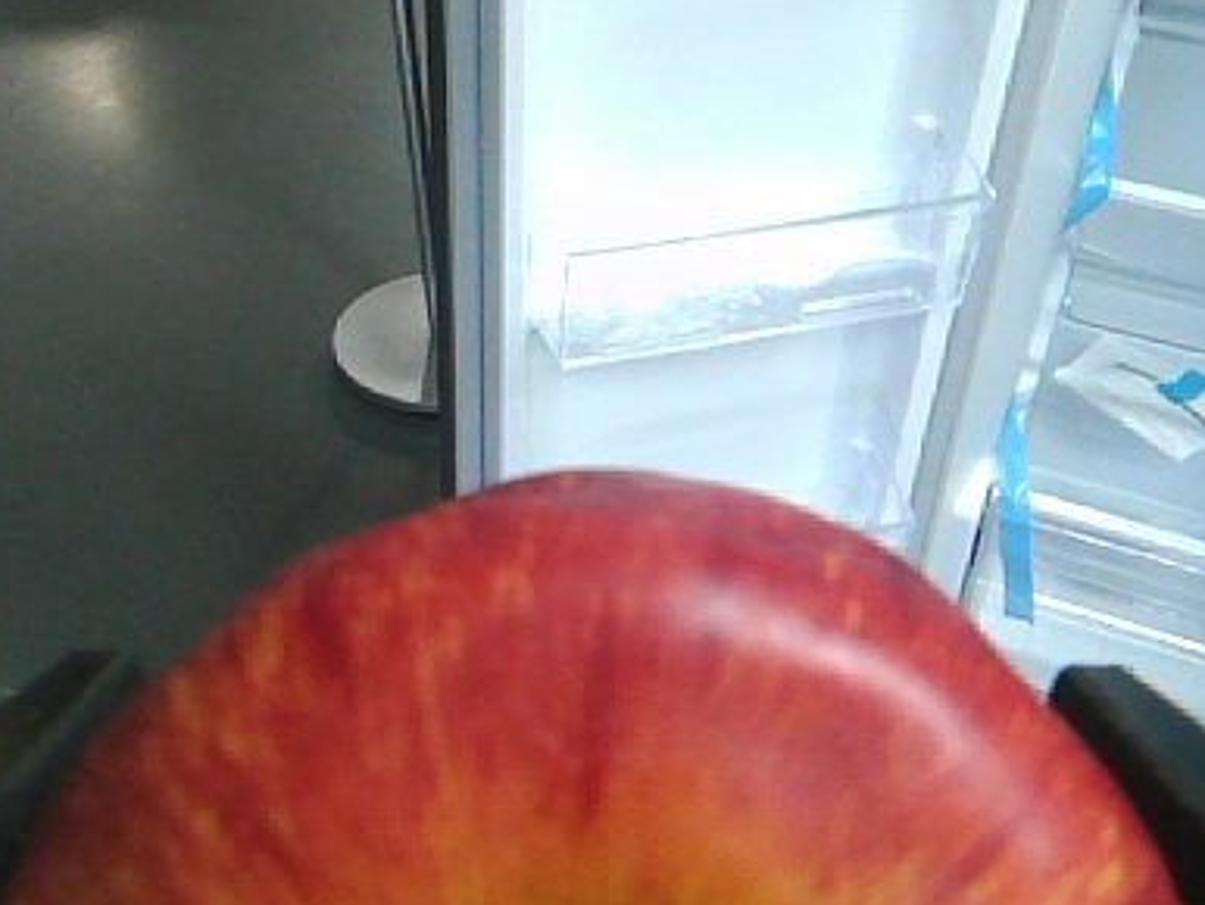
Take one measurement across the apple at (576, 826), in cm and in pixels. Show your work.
True size ≈ 6.4 cm
Edge pixels: (32, 826), (1141, 826)
Size in pixels = 1141 - 32 = 1109 px
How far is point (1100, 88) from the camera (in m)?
1.195
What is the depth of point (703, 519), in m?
0.093
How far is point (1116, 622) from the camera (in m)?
1.325
